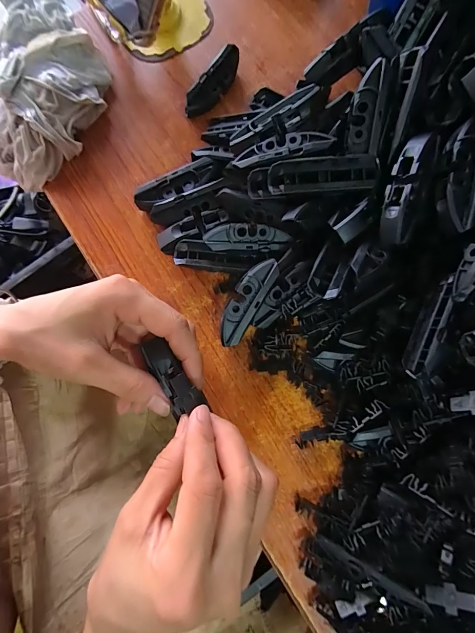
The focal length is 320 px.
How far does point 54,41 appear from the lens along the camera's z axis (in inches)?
10.69

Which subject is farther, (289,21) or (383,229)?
(289,21)

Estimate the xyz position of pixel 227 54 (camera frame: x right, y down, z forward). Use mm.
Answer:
(-9, -229, 282)

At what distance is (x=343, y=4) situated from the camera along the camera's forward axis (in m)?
0.32

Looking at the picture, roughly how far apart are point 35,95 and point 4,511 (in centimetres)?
37.3

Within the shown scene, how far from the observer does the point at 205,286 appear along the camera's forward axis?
0.868ft

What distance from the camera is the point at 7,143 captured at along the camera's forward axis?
279 millimetres

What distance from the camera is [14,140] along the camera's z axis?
10.80 inches

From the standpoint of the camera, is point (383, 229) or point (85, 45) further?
point (85, 45)

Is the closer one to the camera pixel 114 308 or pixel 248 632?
pixel 114 308

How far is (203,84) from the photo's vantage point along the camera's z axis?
279 millimetres

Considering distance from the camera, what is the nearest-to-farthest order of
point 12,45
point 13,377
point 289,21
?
1. point 12,45
2. point 289,21
3. point 13,377

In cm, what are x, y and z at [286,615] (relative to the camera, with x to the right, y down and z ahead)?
(10.0, 61.7, 66.8)

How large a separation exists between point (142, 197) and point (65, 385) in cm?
31.4

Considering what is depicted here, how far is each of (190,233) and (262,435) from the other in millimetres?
164

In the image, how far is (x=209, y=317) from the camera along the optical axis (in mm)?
260

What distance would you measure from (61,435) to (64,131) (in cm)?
36.0

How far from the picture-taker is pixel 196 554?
0.13 meters

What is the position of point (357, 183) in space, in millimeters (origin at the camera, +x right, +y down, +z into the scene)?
(80, -88, 214)

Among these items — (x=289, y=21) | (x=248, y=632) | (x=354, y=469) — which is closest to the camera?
(x=354, y=469)

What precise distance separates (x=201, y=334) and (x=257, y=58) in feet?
0.88

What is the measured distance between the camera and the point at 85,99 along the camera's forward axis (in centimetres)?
27.4

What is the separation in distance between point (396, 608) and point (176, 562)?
6.47 inches
